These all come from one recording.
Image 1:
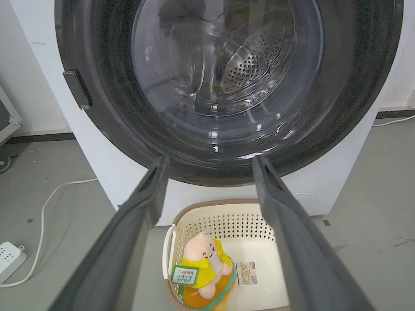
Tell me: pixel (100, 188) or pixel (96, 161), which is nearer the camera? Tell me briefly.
The nearer one is pixel (96, 161).
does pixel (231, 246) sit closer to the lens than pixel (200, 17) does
nope
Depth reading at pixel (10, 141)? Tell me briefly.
About 1116 millimetres from the camera.
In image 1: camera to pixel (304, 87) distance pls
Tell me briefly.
I'd say 369 millimetres.
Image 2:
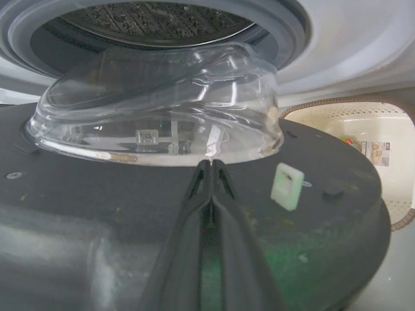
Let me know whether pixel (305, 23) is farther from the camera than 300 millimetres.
nope
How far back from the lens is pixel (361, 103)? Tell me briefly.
Somewhere near 377 millimetres.
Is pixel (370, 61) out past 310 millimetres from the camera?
nope
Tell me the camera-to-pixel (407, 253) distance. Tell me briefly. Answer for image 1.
It's 528 millimetres away.
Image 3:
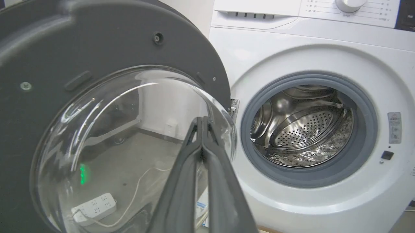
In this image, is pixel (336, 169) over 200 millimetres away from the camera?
yep
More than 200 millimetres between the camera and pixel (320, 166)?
yep
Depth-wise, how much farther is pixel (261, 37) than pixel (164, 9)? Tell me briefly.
It's 184 millimetres deeper.
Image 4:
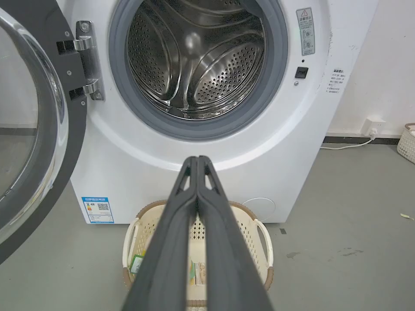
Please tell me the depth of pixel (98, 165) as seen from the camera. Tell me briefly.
I'd estimate 490 millimetres.
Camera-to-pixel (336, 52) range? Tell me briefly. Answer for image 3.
351 millimetres, roughly.
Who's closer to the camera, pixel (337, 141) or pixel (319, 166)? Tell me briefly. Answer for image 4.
Pixel (319, 166) is closest.
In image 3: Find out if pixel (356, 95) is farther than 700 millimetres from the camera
nope
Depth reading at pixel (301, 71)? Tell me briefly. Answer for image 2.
261 millimetres or so.
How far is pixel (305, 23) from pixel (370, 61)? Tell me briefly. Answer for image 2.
They're about 104 millimetres apart.
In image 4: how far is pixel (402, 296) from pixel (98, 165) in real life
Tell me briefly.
849 millimetres or so.
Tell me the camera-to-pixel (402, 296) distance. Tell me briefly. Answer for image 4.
Approximately 537 millimetres.
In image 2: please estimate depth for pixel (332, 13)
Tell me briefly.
It's 136 millimetres away.
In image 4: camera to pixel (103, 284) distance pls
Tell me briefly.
About 512 millimetres from the camera.
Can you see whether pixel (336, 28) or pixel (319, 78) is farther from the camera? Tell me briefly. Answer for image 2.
I'd go with pixel (319, 78).
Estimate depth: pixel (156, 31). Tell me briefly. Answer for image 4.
It's about 664 millimetres away.
